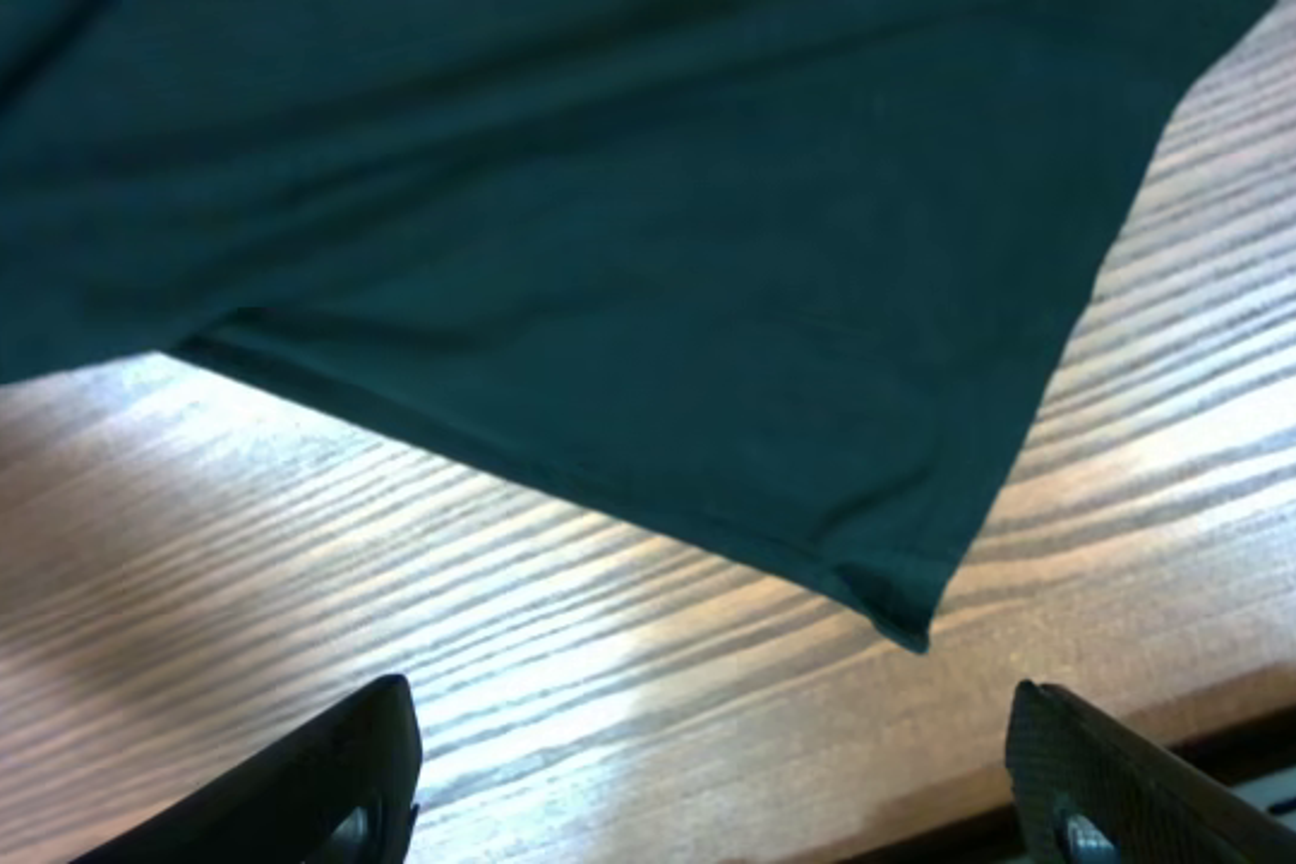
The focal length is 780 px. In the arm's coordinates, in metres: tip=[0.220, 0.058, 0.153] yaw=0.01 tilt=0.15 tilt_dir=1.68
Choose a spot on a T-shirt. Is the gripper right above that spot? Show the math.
T-shirt: at (658, 248)
Spot straight below the gripper: (739, 397)
Offset right in the picture ~ -0.026 m
Offset up in the picture ~ 0.046 m
Picture right, in the arm's axes = (cos(yaw), sin(yaw)) = (cos(0.01), sin(0.01)) = (1.000, 0.010)
Picture up, in the arm's axes = (-sin(yaw), cos(yaw)) = (-0.010, 1.000)
Move = offset right * picture right + offset up * picture up = -0.026 * (1.000, 0.010) + 0.046 * (-0.010, 1.000) = (-0.026, 0.046) m
New position = tip + move = (0.220, 0.058) + (-0.026, 0.046) = (0.194, 0.104) m
Distance to move = sqrt((-0.026)**2 + 0.046**2) = 0.053 m
Lined up (within 0.02 m)? 0.053 >= 0.02, so no
